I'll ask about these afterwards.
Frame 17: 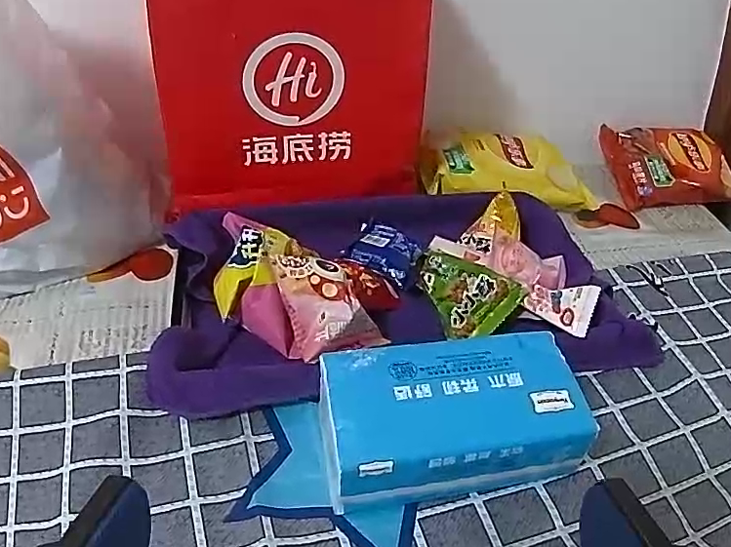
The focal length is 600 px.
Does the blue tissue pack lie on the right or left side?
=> Right
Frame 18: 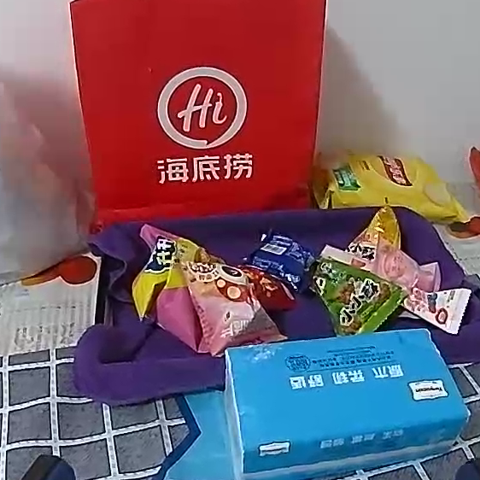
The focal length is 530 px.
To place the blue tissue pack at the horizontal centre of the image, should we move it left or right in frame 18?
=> Left
